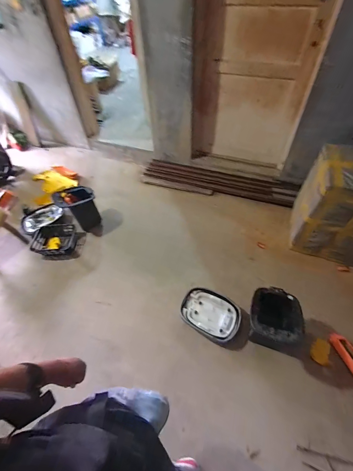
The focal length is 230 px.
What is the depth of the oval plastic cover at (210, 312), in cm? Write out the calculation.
Edges: (184, 297), (238, 332)
Real size ≈ 39.5 cm
Apparent size = sqrt((238 - 184)^2 + (332 - 297)^2) = 64 px
Distance = focal length * real size / apparent size = 230 * 39.5 / 64 = 142.0 cm
